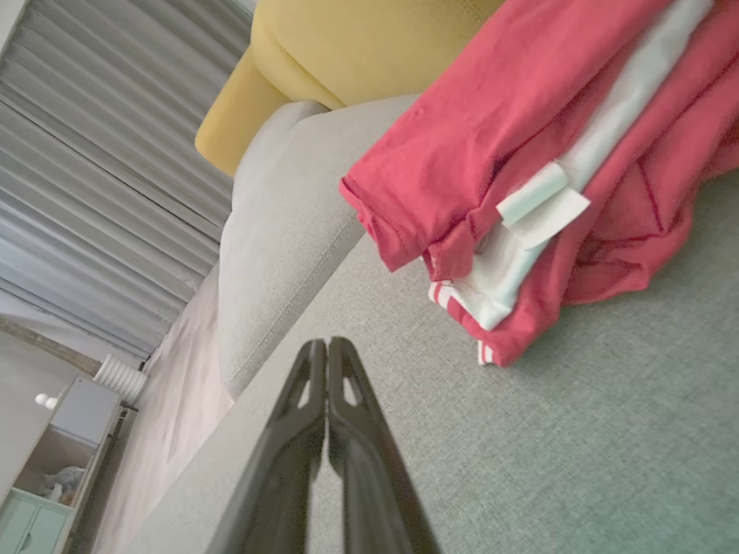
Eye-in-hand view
the point at (411, 128) depth value	228 millimetres
3D distance between the point at (199, 83) and the point at (270, 347)	3231 millimetres
depth order the point at (181, 281) vs the point at (270, 347) - farther	The point at (181, 281)
closer to viewer the point at (669, 125) vs the point at (30, 27)	The point at (669, 125)
the point at (199, 83) farther than the point at (479, 201) by	3027 millimetres
